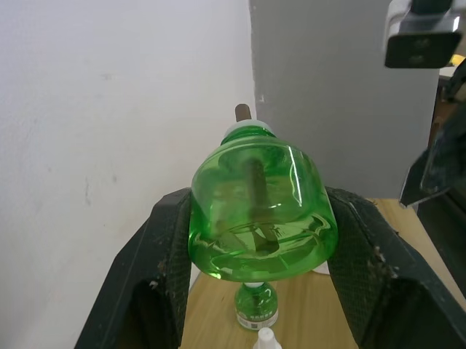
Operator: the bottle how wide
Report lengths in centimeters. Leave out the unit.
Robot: 3.9
